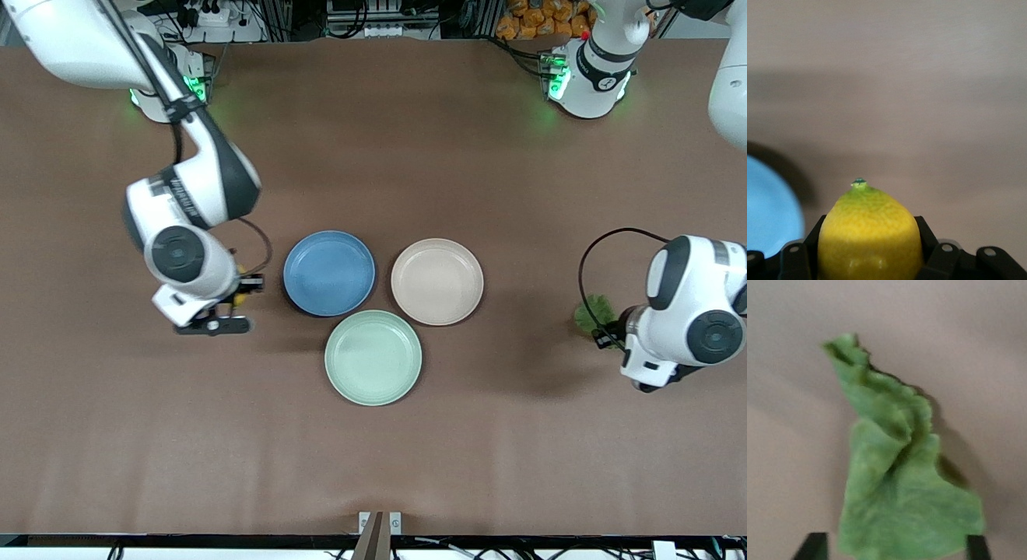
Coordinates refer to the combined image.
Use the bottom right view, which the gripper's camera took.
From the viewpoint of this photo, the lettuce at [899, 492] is 0.24 meters away.
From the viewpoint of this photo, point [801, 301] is 0.22 meters away.
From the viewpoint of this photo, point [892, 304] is 0.21 meters away.
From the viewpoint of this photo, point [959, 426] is 0.23 meters away.
